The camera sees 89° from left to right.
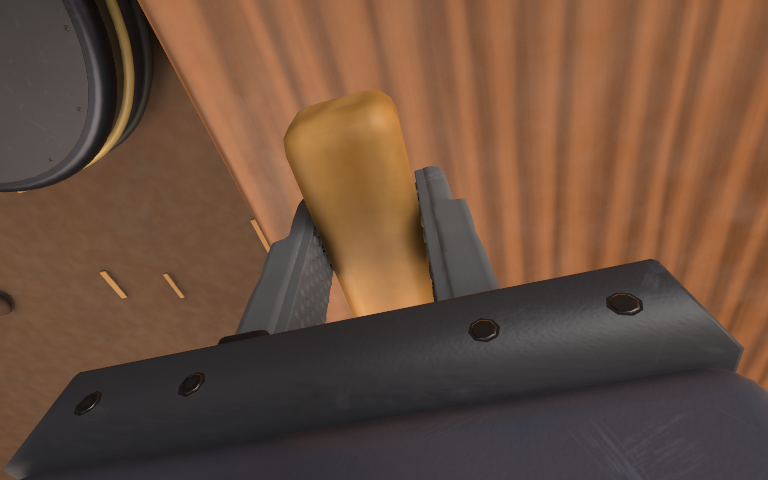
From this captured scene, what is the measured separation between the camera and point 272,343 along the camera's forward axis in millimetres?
71

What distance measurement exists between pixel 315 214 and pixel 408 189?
0.098 ft

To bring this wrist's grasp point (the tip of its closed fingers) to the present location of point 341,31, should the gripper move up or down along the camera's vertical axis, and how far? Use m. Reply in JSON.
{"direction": "up", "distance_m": 0.147}

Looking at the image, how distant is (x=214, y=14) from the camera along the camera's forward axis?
0.965ft

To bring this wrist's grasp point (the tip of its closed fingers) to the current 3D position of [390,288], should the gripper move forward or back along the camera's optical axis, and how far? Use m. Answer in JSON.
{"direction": "back", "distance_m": 0.018}

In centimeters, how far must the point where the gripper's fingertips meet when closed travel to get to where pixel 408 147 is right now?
21.5

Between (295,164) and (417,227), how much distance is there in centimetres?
4.3

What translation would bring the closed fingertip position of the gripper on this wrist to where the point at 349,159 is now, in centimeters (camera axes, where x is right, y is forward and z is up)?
(-0.6, -4.5, 0.8)

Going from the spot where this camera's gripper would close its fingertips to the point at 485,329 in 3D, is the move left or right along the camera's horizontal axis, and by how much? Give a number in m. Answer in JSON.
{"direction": "right", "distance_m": 0.019}

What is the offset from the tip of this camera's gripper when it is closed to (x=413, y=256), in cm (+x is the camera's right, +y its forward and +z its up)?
(1.3, -2.5, -2.0)

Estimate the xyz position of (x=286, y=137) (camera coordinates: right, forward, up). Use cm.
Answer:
(-2.8, 11.1, 2.9)

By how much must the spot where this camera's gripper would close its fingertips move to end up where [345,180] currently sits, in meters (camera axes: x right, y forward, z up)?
(-0.008, -0.041, 0.003)

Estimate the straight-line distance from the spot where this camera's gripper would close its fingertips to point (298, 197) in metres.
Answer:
0.242

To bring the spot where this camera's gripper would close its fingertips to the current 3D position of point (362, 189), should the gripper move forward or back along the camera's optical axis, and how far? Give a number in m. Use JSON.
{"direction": "back", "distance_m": 0.040}

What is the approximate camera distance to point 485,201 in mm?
391

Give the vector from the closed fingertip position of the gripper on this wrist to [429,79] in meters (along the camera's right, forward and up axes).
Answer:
(0.041, 0.169, 0.118)

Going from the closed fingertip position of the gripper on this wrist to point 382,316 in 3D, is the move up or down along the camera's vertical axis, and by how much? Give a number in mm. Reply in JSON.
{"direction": "down", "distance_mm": 28}

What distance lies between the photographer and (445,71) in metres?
0.321

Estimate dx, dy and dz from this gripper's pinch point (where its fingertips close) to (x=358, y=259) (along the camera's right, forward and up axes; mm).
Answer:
(-5, -25, -21)

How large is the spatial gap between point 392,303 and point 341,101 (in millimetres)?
70
